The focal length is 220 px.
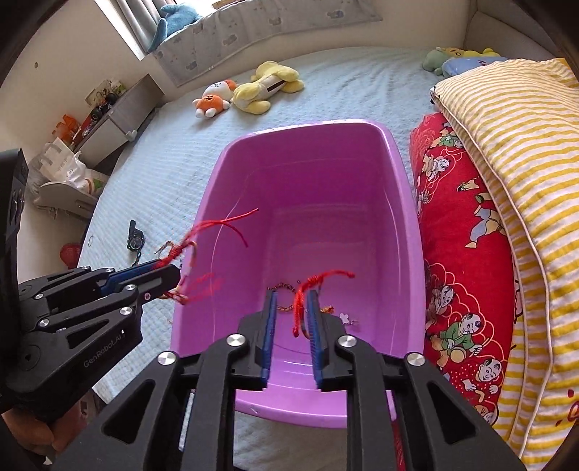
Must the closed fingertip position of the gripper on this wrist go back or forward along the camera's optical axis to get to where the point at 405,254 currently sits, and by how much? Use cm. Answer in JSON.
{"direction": "forward", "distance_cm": 6.4}

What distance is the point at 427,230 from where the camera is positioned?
232mm

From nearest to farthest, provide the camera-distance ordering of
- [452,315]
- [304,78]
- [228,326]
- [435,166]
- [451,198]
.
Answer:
[452,315]
[451,198]
[435,166]
[228,326]
[304,78]

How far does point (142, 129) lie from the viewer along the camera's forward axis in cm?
92.8

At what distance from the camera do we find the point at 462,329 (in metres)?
0.143

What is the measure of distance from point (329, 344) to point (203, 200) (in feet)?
0.852

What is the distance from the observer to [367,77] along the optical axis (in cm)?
58.5

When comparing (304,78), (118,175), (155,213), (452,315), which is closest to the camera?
(452,315)

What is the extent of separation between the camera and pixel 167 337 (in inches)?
16.46

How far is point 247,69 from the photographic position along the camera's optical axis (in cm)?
86.4

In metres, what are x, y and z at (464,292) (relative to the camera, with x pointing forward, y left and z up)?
(0.154, -0.158, -0.041)

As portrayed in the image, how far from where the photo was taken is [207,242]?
275 millimetres

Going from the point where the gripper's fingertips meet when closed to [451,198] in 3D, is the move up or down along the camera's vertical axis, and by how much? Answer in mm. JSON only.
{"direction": "up", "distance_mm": 92}

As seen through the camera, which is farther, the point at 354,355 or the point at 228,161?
the point at 228,161

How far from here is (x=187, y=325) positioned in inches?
8.84

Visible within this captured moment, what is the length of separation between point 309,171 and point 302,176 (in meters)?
0.018

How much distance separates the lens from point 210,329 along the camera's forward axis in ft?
0.863

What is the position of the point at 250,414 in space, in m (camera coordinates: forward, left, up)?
(0.161, 0.037, -0.154)

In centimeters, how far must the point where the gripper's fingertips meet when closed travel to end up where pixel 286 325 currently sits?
25.7

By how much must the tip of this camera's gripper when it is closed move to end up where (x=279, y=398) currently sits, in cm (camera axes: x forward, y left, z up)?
(5.5, 1.3, -11.3)

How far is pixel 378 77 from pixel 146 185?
3.044 ft

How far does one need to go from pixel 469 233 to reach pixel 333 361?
195 millimetres

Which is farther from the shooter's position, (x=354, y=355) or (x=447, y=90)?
(x=447, y=90)

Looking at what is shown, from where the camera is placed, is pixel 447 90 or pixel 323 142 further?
pixel 323 142

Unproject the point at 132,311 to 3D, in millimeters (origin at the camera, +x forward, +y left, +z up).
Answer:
(85, 77, -31)

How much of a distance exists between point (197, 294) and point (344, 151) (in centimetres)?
28.6

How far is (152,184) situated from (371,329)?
787mm
